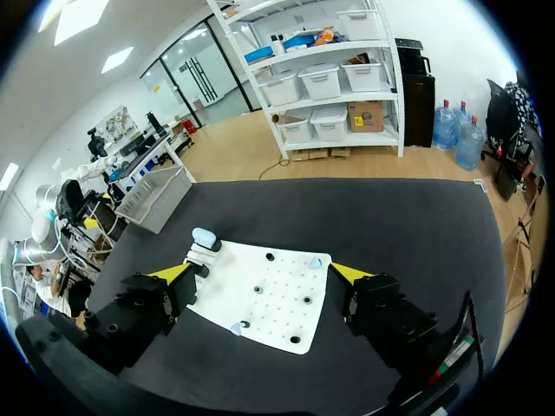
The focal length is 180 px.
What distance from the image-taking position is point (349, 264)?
9.75 inches

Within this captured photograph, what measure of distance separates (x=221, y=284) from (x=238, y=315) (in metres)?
0.07

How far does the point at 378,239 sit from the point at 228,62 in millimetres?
3792

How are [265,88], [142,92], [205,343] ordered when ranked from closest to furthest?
[205,343] < [265,88] < [142,92]

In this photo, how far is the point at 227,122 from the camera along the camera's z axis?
11.657 feet

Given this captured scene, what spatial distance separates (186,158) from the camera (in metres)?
3.10

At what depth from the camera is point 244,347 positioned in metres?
0.21

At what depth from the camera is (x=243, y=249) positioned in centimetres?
33.6

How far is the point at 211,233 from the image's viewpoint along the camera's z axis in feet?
1.07

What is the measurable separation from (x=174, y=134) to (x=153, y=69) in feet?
6.83

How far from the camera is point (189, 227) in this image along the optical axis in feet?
1.49

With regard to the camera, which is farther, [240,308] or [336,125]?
[336,125]

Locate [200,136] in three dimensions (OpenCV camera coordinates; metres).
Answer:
(-1.434, -1.431, 3.634)

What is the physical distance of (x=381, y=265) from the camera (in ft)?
0.74

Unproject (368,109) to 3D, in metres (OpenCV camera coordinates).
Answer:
(0.853, -0.775, 1.218)

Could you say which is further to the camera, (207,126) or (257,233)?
(207,126)

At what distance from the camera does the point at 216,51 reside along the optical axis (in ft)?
8.39

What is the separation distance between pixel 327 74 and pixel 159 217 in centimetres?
130.8

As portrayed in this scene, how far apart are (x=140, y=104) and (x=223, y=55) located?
2.65m

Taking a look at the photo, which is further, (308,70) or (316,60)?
(316,60)

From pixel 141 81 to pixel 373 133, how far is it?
5.43 metres

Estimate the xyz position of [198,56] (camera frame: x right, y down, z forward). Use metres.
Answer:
(-1.414, -3.005, 2.694)

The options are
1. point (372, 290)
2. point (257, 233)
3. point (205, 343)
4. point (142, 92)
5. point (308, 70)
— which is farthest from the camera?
point (142, 92)
